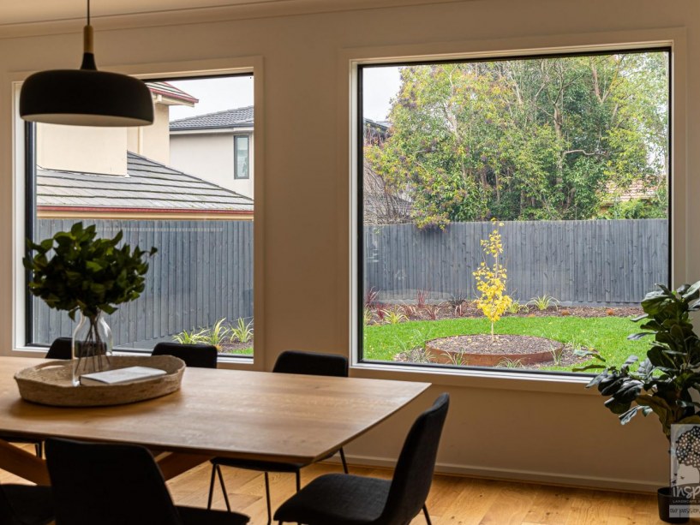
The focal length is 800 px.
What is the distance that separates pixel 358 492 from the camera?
9.07ft

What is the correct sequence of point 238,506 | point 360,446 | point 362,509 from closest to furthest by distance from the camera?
1. point 362,509
2. point 238,506
3. point 360,446

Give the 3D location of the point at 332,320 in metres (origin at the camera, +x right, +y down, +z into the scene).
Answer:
(-0.10, 0.35, 4.80)

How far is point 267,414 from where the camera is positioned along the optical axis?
8.69 ft

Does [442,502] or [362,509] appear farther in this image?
[442,502]

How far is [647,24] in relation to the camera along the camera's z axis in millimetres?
4210

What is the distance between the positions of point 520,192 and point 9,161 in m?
3.42

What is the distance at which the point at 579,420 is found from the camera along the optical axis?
4.36 metres

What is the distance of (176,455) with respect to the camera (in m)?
2.82

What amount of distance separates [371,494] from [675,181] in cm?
247

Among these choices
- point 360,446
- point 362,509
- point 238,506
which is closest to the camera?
point 362,509

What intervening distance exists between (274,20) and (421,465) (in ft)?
10.8

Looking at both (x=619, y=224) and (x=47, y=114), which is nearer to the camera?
(x=47, y=114)

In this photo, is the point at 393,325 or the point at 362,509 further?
the point at 393,325

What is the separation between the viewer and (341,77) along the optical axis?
4738 millimetres

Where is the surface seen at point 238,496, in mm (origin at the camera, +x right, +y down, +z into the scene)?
(-584, 1227, 4193)

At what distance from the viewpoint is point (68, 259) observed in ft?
9.12

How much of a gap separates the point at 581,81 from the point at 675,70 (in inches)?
19.5

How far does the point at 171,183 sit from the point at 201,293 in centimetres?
75

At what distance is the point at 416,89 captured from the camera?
4721 millimetres

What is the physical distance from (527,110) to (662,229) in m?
0.99

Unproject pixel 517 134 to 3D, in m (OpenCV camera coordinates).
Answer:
(0.95, -0.73, 4.54)

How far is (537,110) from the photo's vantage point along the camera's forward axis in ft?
14.8
